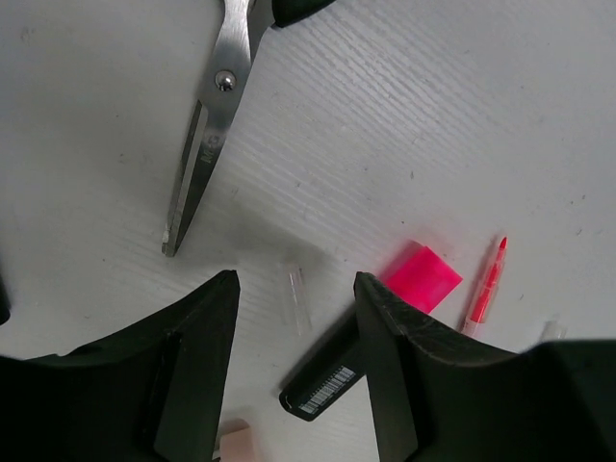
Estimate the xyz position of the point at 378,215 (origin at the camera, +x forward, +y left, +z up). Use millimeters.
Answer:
(165, -30, 9)

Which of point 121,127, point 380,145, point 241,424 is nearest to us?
point 121,127

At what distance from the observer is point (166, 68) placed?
0.419 feet

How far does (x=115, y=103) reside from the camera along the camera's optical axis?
0.422 ft

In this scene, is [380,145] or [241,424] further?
[241,424]

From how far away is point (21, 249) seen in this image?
0.460ft

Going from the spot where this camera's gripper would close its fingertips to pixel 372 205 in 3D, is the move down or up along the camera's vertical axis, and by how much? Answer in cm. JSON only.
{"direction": "up", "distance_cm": 3.0}

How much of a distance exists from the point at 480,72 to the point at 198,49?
0.109 meters

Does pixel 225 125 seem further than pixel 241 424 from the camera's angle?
No

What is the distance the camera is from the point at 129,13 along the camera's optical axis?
12.0cm

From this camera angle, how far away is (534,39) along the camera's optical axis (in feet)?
0.490

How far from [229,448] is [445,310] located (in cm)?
12.6

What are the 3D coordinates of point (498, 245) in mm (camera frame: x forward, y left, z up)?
(184, -92, -5)

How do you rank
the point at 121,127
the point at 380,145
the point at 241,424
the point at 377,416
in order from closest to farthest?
the point at 377,416 < the point at 121,127 < the point at 380,145 < the point at 241,424

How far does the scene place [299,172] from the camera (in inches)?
5.94

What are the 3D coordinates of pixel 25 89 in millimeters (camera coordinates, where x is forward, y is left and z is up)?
(122, 93, 48)

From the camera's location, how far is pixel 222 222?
0.152 meters

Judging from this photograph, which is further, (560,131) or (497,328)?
(497,328)

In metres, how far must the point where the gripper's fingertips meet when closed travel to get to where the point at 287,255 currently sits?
0.017

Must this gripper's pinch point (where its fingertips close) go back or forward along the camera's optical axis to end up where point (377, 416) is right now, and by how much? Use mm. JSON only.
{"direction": "back", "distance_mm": 50}

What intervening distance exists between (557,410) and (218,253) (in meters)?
0.138

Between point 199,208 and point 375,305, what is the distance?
0.082 m

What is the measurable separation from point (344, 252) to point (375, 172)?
0.124 feet

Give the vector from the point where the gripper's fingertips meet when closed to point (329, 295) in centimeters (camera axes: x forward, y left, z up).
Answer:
(2.6, -1.5, -1.1)

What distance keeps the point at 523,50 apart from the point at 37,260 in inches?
8.21

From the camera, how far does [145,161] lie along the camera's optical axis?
13.8 cm

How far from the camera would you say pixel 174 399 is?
0.260 feet
